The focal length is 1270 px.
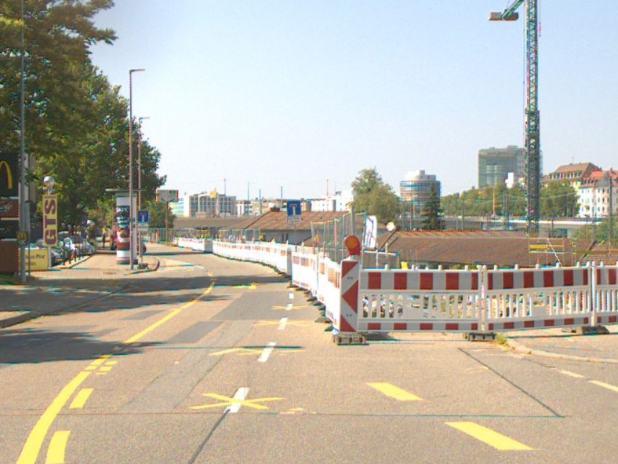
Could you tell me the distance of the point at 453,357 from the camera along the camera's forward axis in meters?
16.5

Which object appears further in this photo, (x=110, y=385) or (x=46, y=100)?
(x=46, y=100)

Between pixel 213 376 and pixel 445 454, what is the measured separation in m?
5.78

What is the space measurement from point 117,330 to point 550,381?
1038 cm

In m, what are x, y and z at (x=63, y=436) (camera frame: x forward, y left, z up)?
(9.81, 1.90, -1.51)

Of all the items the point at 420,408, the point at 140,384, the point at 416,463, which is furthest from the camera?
the point at 140,384

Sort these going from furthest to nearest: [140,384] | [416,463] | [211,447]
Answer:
[140,384] → [211,447] → [416,463]

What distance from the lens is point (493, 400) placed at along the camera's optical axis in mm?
12055

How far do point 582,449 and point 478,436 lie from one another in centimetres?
89

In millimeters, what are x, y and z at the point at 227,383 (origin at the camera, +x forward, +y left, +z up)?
(13440, 860, -1528)

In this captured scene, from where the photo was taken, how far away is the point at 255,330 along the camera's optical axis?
21.3 meters

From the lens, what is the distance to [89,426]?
10.4 m

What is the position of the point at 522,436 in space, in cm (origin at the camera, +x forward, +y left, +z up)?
(964, -163, -149)

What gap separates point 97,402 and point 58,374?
9.90 ft

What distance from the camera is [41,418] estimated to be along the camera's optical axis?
10.9 metres

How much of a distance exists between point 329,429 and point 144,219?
58.2 meters

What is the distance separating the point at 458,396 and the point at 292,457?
396cm

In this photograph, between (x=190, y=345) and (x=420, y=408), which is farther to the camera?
(x=190, y=345)

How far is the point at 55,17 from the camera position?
4951 centimetres

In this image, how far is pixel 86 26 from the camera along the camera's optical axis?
48.9 metres

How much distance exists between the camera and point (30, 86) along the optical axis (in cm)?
4715

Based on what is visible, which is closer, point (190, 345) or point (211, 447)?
point (211, 447)

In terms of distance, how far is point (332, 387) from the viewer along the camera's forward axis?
43.1 ft
